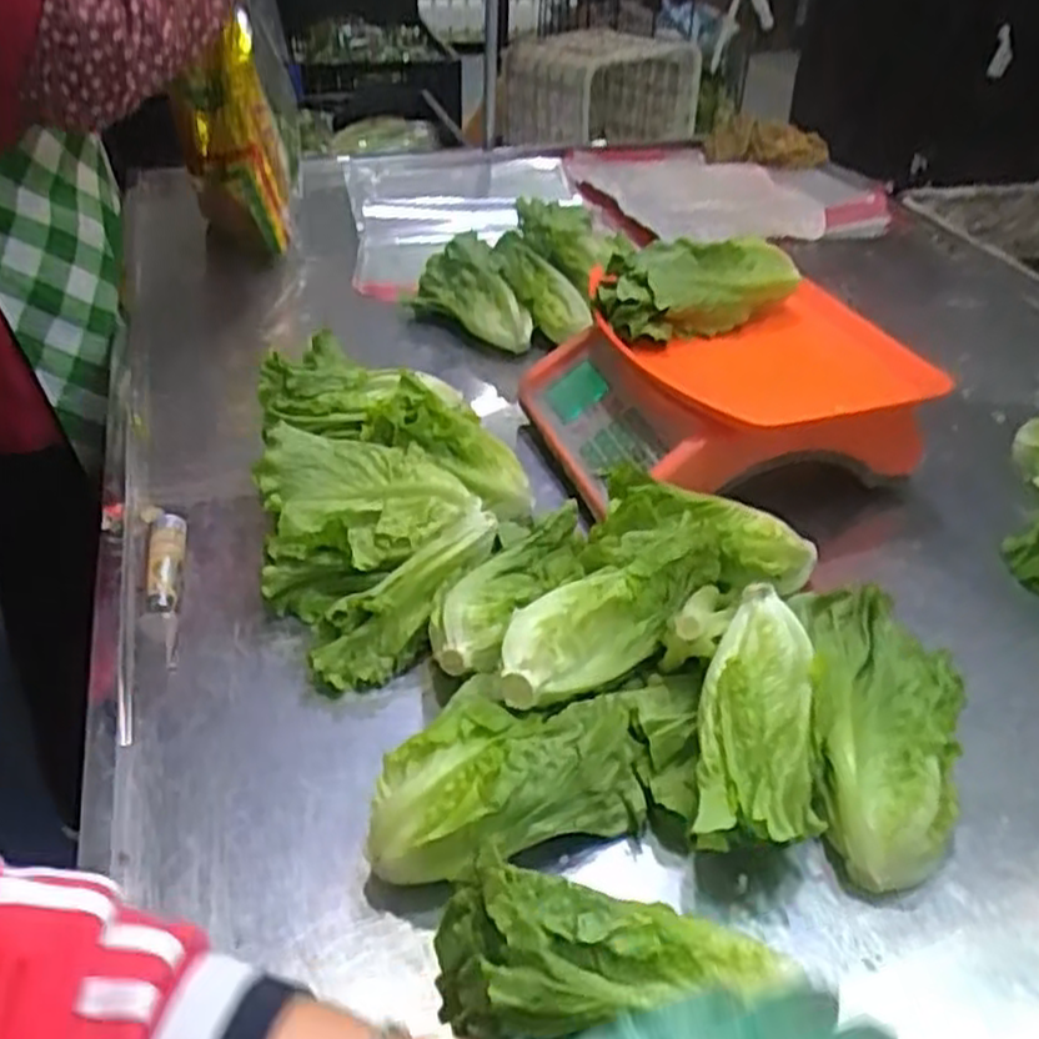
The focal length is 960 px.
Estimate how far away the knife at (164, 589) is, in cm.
71.0
